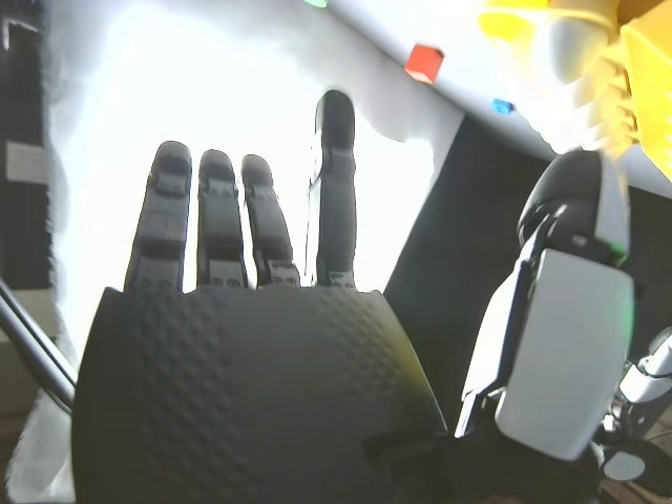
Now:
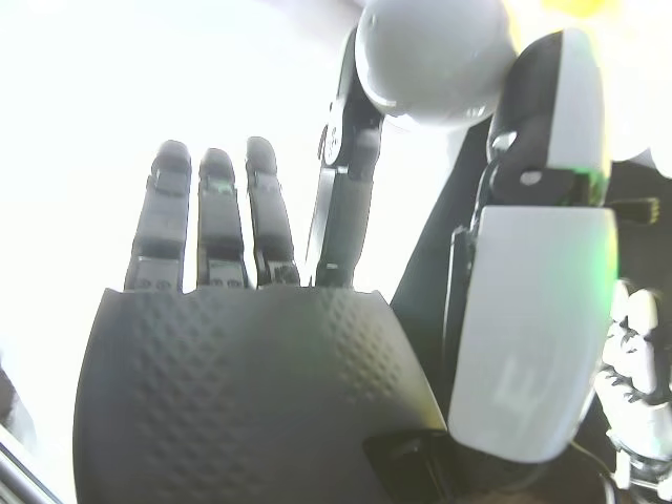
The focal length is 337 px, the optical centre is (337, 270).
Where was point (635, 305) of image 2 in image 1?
hidden
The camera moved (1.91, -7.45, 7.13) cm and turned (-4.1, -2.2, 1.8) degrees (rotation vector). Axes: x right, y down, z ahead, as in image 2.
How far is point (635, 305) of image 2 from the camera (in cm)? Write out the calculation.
Match in image 1: hidden, so can't triangulate
Estimated depth ≈ 26.1 cm
